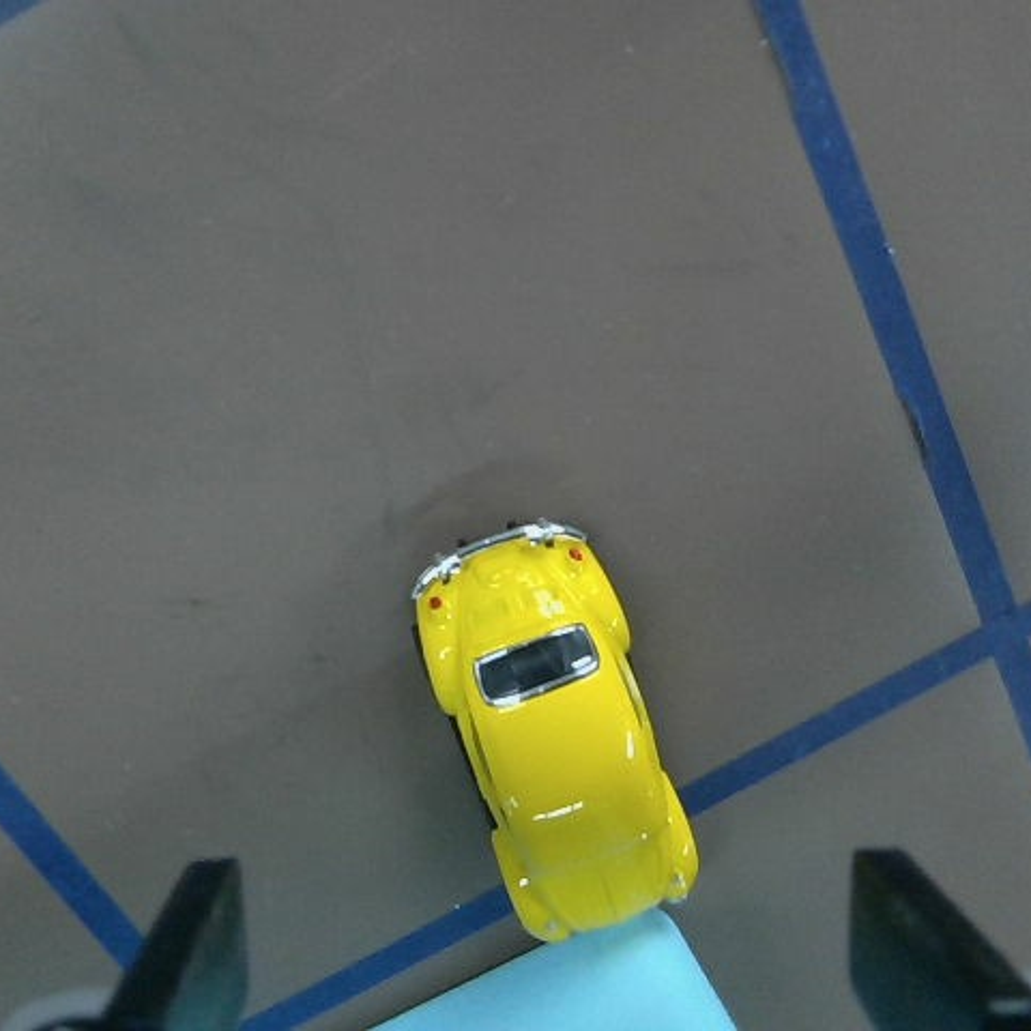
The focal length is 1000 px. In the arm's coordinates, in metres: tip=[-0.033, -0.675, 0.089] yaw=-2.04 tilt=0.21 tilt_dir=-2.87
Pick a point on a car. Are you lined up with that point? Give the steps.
Car: at (520, 632)
Spot straight below the gripper: (487, 727)
Error right in the picture ≈ 0.008 m
Error up in the picture ≈ 0.018 m
Picture right, in the arm's axes = (cos(yaw), sin(yaw)) = (cos(-2.04), sin(-2.04)) = (-0.452, -0.892)
Picture up, in the arm's axes = (-sin(yaw), cos(yaw)) = (0.892, -0.452)
Move = error right × picture right + error up × picture up = 0.008 × (-0.452, -0.892) + 0.018 × (0.892, -0.452) = (0.012, -0.015) m
Goal = tip + move = (-0.033, -0.675) + (0.012, -0.015) = (-0.021, -0.690) m
Length of the move = √(0.012² + (-0.015)²) = 0.019 m
Lined up (within 0.02 m)? 0.019 < 0.02, so yes
